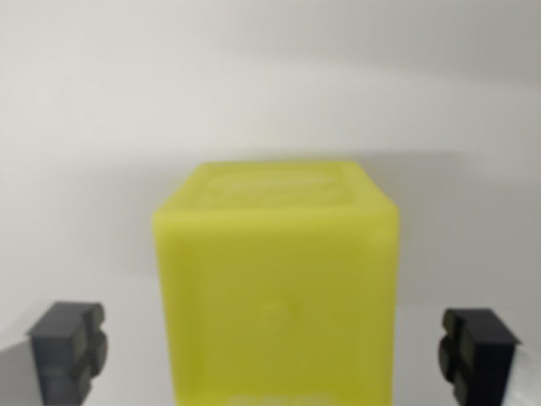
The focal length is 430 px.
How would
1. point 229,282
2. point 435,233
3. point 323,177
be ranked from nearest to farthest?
point 229,282, point 323,177, point 435,233

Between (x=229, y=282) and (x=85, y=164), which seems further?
(x=85, y=164)

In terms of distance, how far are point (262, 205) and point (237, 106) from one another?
0.162ft

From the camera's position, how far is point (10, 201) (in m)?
0.151

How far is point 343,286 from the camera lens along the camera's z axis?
0.104 m

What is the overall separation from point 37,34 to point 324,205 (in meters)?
0.106

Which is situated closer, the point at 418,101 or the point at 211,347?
the point at 211,347

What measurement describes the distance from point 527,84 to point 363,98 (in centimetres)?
5.2

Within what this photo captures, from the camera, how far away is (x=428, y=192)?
0.149 metres

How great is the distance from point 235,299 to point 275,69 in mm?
75

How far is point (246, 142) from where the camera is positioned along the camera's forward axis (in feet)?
0.473

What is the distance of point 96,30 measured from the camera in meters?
0.134

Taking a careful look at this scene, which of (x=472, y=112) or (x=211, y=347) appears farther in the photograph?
(x=472, y=112)

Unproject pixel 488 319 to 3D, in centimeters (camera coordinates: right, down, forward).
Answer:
(4.9, 2.6, 9.9)

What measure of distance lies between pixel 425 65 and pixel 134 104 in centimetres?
9.4

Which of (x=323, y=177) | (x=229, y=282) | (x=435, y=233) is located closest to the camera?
(x=229, y=282)

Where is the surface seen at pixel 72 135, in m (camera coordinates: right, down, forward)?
(-0.068, -0.023, 0.144)

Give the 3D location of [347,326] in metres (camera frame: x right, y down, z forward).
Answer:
(0.017, 0.030, 0.107)

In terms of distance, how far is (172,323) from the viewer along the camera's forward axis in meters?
0.105

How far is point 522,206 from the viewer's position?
0.150 metres

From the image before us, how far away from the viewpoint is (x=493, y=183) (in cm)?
14.8

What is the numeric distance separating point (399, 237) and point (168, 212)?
0.088 m

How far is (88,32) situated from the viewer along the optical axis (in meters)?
0.134
